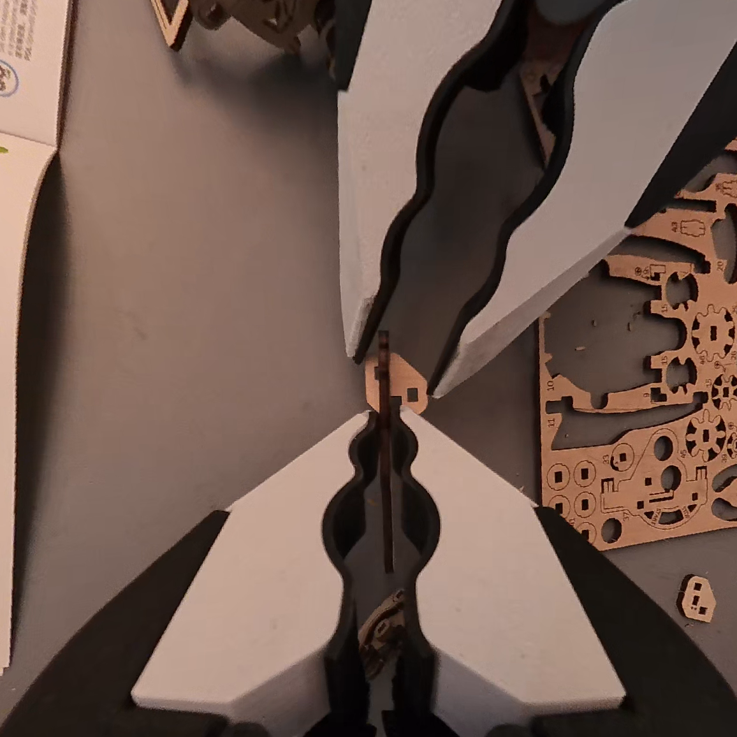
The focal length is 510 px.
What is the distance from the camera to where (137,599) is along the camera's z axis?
75 mm

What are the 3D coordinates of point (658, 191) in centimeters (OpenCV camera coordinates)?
(6.2, -3.6, 11.5)

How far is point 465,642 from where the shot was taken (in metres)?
0.065

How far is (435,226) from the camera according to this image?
186 mm

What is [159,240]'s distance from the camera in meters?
0.162

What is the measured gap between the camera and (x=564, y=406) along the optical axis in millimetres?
195

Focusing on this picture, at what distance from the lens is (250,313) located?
0.549ft

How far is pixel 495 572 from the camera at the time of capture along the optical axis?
0.253ft

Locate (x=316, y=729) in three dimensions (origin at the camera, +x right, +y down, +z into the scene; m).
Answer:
(-0.018, 0.125, 0.160)

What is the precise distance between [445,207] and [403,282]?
0.098 feet

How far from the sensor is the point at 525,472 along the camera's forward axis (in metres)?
0.189

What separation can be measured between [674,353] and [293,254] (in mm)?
153

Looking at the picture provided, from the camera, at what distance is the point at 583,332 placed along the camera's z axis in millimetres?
199

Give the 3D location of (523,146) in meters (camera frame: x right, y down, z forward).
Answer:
(0.056, -0.077, 0.197)
